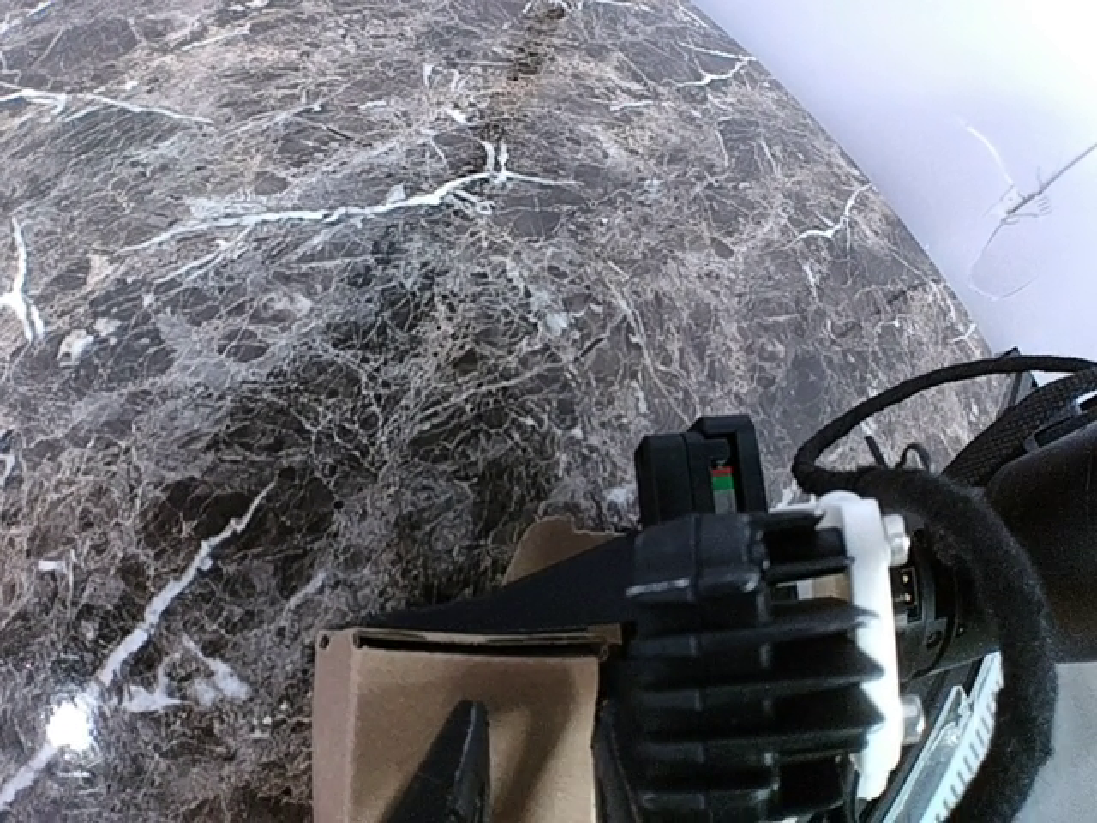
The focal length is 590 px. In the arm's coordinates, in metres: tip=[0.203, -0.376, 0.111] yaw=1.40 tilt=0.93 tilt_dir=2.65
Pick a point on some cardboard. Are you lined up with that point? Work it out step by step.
Cardboard: at (389, 684)
Where the gripper would land if lowered straight down: (542, 724)
Gap right in the image: about -0.027 m
Gap up in the image: about 0.007 m
Image right, in the arm's axes = (cos(yaw), sin(yaw)) = (cos(1.40), sin(1.40)) = (0.170, 0.985)
Image up, in the arm's axes = (-sin(yaw), cos(yaw)) = (-0.985, 0.170)
Move = gap right * image right + gap up * image up = -0.027 * (0.170, 0.985) + 0.007 * (-0.985, 0.170) = (-0.011, -0.025) m
Target = tip + move = (0.203, -0.376) + (-0.011, -0.025) = (0.192, -0.401) m
Distance to move = sqrt((-0.011)^2 + (-0.025)^2) = 0.027 m
Lined up (within 0.02 m)? 0.027 >= 0.02, so no
